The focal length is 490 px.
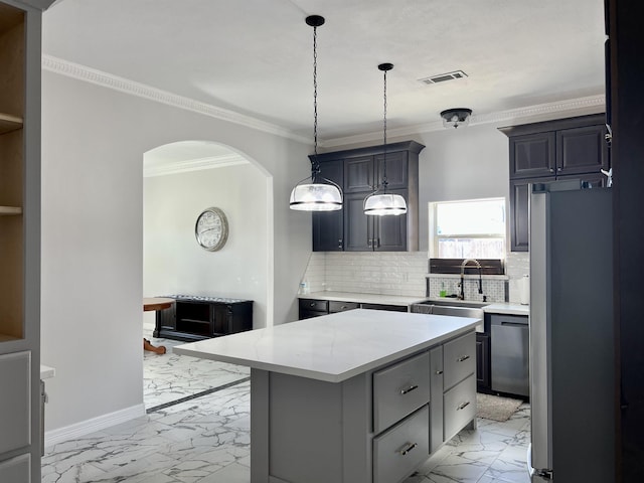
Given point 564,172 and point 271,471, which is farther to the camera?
point 564,172

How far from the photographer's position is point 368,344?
2711mm

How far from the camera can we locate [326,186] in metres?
3.11

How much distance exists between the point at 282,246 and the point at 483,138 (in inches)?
102

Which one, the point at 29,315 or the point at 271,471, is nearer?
the point at 29,315

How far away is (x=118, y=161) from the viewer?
4.07 m

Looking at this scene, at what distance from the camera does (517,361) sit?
4.48 metres

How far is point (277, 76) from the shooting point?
4.04m

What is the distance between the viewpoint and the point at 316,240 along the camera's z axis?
6309 mm

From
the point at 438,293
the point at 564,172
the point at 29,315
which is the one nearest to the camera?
the point at 29,315

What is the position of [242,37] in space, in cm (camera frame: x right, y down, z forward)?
(-54, -137, 327)

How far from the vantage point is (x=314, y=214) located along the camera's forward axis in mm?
6320

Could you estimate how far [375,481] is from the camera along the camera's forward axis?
2402 millimetres

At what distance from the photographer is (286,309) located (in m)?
5.95

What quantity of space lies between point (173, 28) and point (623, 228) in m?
2.99

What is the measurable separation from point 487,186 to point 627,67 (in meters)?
4.49

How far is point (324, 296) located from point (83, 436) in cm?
298

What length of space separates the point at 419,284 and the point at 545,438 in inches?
172

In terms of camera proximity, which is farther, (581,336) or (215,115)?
(215,115)

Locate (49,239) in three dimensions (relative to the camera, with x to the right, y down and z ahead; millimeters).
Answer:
(-2016, -11, 3609)

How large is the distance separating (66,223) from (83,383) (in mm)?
1252

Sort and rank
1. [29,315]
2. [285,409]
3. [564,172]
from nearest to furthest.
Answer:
[29,315]
[285,409]
[564,172]

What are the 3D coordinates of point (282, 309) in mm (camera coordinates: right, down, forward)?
(-479, 819, 5879)
